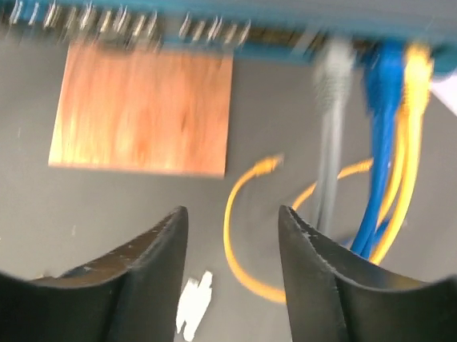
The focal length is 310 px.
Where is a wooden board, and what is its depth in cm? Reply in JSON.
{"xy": [140, 111], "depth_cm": 41.1}
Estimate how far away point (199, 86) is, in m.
0.42
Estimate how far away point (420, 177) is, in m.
0.45
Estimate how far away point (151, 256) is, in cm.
8.6
